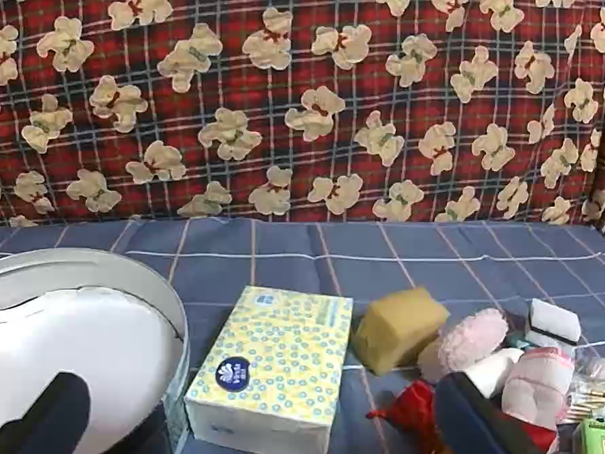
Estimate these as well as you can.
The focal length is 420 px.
Q: Suppose the arm on whichever side of the frame is closer handles the yellow sponge. Is that the left-side arm?
A: no
B: yes
A: A
Q: If this photo were flipped horizontally, which side would the yellow sponge be on, left or right?
A: left
B: right
A: A
